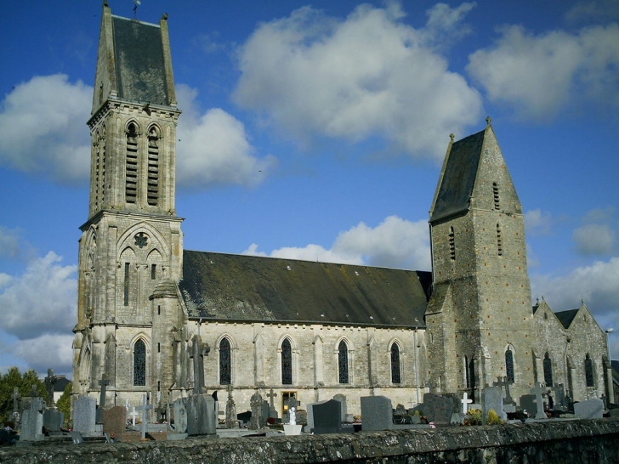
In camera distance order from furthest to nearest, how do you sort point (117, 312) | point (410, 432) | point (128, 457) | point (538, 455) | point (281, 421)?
point (117, 312) > point (281, 421) > point (538, 455) > point (410, 432) > point (128, 457)

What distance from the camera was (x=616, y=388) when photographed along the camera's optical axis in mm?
50374

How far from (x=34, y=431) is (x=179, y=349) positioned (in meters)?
19.4

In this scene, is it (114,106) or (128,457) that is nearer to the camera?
(128,457)

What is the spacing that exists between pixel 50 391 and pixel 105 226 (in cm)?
986

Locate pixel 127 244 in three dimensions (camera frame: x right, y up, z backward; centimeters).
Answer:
(-1021, -70, -4094)

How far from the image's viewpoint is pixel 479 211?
151 feet

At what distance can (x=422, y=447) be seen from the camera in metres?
7.86

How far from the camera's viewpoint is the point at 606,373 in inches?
1929

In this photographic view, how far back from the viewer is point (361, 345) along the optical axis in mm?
44531

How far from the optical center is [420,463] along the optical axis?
7.89 metres

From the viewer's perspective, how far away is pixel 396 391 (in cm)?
4475

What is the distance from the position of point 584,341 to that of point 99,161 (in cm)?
3363

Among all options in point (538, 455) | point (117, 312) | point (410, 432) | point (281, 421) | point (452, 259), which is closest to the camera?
point (410, 432)

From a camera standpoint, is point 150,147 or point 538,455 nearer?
point 538,455

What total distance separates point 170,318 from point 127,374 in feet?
12.2

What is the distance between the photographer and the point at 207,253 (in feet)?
147

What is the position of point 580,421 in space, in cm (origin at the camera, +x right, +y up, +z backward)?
(379, -265, -1020)

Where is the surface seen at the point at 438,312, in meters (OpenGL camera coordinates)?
(8.15, -5.09, -46.06)

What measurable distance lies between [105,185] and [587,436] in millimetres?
35963

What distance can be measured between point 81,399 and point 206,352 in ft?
17.5

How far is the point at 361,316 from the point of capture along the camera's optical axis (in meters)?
45.2

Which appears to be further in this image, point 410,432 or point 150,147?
point 150,147
